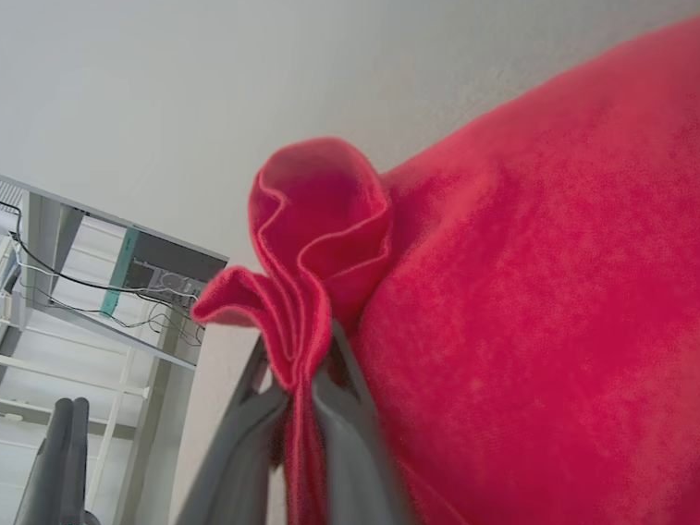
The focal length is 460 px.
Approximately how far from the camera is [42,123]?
79.5 centimetres

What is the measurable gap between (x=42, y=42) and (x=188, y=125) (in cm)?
25.2

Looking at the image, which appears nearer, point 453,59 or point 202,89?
point 453,59

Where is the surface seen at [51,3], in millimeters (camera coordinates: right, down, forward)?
(-435, -381, 637)

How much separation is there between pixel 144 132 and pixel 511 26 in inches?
28.88

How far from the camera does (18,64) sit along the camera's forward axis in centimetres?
70.3

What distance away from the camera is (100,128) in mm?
810

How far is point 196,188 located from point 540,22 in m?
0.808

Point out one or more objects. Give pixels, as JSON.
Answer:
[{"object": "dark box", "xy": [163, 266]}]

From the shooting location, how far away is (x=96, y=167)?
883 mm

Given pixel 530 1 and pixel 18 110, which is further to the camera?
pixel 18 110

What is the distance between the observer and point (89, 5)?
0.644m

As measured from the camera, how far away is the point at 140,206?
0.976 m

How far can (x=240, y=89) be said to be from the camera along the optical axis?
0.761 metres

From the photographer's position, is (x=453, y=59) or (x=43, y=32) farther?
(x=43, y=32)

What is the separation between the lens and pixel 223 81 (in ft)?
2.457

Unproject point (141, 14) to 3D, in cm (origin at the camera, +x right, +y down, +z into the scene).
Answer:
(-30.4, -36.5, 65.8)

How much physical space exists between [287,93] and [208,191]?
29.0cm
